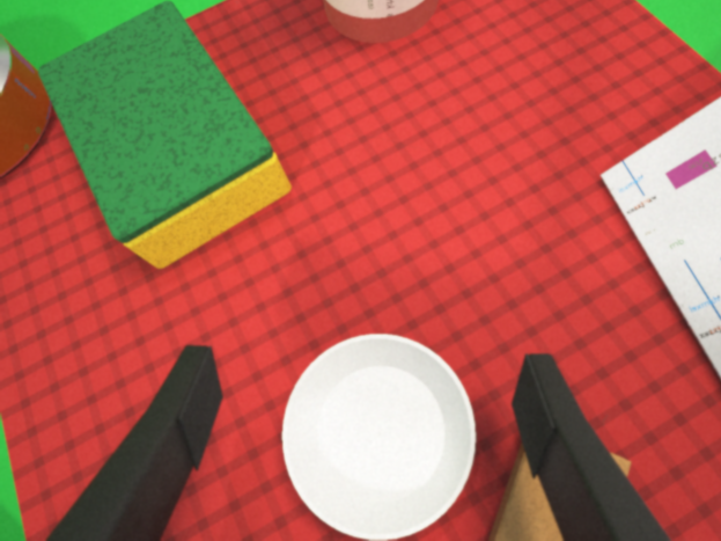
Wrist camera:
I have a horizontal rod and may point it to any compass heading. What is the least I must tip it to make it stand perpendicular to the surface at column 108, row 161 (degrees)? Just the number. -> 90
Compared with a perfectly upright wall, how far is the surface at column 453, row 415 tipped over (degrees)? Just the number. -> 37
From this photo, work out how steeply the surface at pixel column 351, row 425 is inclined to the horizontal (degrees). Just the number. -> 0
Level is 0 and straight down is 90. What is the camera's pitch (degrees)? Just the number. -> 68
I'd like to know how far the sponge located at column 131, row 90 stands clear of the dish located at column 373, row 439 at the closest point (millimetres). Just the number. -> 75
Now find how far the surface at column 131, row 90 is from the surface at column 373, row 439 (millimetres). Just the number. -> 175
